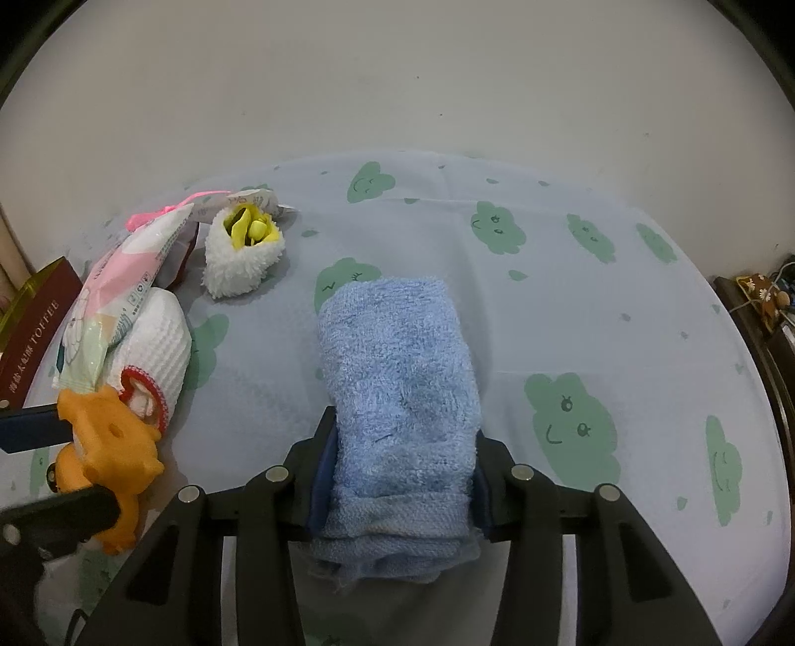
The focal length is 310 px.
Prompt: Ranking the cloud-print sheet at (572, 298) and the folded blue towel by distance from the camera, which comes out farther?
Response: The cloud-print sheet

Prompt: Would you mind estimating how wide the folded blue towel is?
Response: 0.045 m

